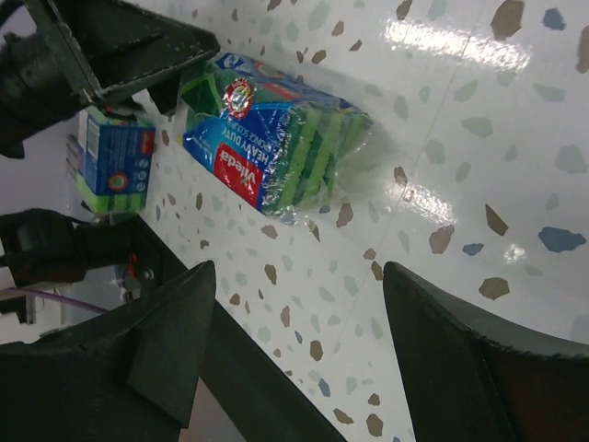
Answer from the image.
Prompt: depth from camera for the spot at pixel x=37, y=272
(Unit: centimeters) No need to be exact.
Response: 41 cm

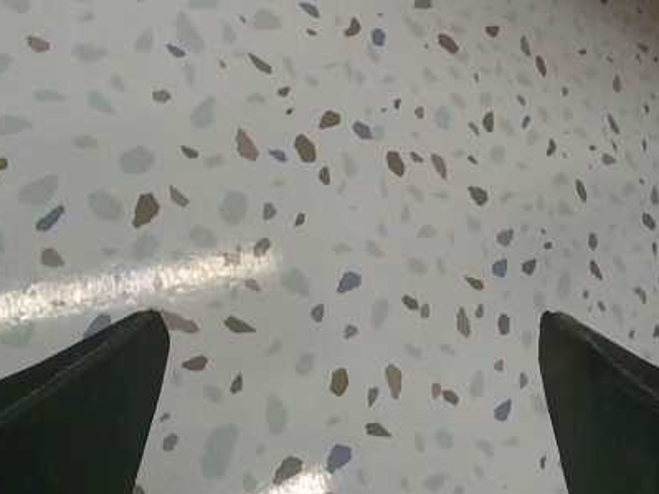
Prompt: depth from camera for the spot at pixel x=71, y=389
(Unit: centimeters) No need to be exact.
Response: 11 cm

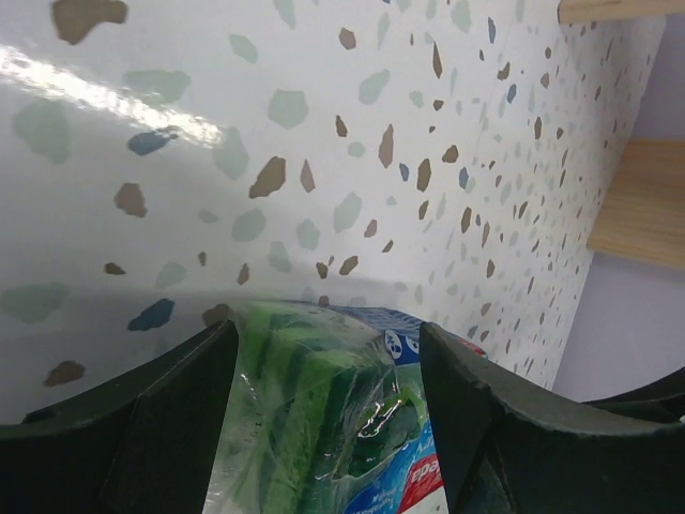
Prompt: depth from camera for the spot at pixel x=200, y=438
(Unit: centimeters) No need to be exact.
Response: 11 cm

